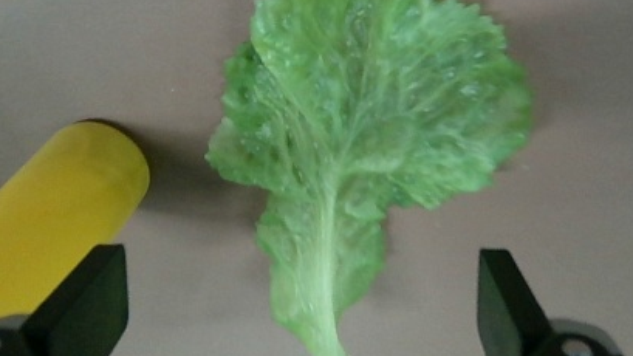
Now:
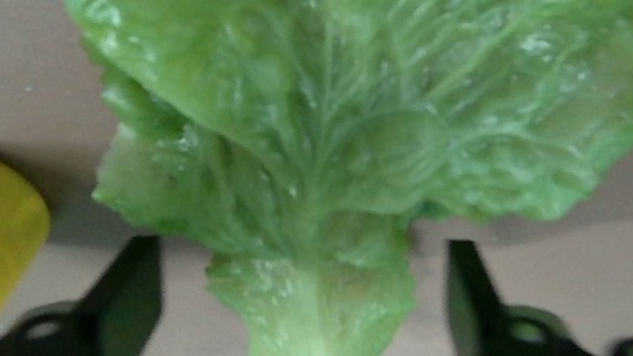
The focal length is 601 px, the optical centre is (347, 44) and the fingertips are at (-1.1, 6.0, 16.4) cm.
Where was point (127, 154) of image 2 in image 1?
[226, 136]
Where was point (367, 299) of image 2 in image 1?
[355, 249]
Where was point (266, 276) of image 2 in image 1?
[298, 221]
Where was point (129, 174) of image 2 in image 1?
[226, 148]
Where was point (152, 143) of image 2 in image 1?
[241, 132]
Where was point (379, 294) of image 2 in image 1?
[363, 249]
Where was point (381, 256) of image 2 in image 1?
[370, 214]
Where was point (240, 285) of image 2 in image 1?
[280, 229]
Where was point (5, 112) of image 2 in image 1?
[149, 104]
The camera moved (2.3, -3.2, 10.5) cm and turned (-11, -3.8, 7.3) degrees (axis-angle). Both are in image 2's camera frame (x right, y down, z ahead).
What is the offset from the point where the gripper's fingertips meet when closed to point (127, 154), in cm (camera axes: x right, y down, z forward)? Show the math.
In image 1: (226, 136)
Lens distortion: small
Corrected for the turn = (226, 136) rotated by (11, 3.8, -7.3) degrees = (273, 32)
Shift in x = 273 - 127 = 146 px
Pixels from centre = 273 - 347 = -74 px
Depth = (focal length * move right - pixels from centre * move ahead) / shift = (601 * 2.3 - (-74) * 10.5) / 146 = (1382.3 - (-777)) / 146 = 2159.3 / 146 = 14.8 cm
Right of the camera = (x - centre x) * depth / focal length = (127 - 347) * 14.8 / 601 = -5.4 cm
Down from the camera = (y - centre y) * depth / focal length = (154 - 44) * 14.8 / 601 = 2.7 cm
Offset = (right, down, depth) - fingertips = (-5.4, 2.7, 14.8) - (-1.1, 6.0, 16.4) = (-4.3, -3.3, -1.6) cm
Between the fingers? no
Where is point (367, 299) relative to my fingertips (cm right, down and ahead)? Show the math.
In image 1: (355, 249)
Lens distortion: small
Corrected for the turn = (355, 249) rotated by (11, 3.8, -7.3) degrees = (412, 123)
Shift in y = 123 - 299 = -176 px
Pixels from centre = 123 - 44 = 79 px
Depth = (focal length * move down - pixels from centre * move ahead) / shift = (601 * (-3.2) - 79 * 10.5) / (-176) = (-1923.2 - 829.5) / (-176) = -2752.7 / (-176) = 15.6 cm
Right of the camera = (x - centre x) * depth / focal length = (367 - 347) * 15.6 / 601 = 0.5 cm
Down from the camera = (y - centre y) * depth / focal length = (299 - 44) * 15.6 / 601 = 6.6 cm
Offset = (right, down, depth) - fingertips = (0.5, 6.6, 15.6) - (-1.1, 6.0, 16.4) = (1.6, 0.6, -0.8) cm
Between the fingers? yes
